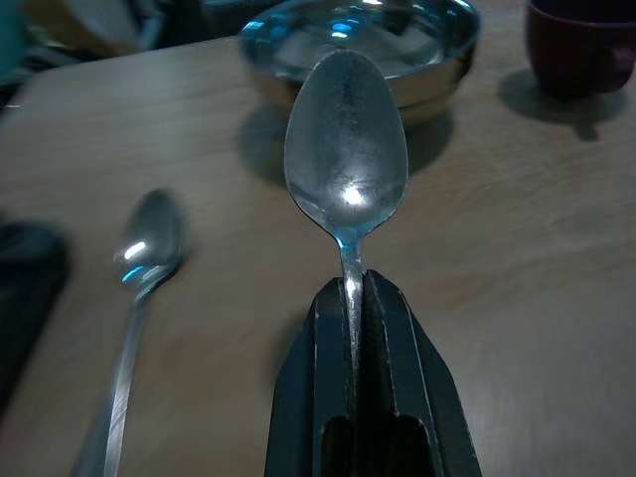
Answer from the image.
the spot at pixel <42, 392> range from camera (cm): 19.5
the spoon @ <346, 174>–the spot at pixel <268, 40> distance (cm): 21.9
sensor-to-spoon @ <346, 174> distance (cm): 13.0
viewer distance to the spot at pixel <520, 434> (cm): 16.0
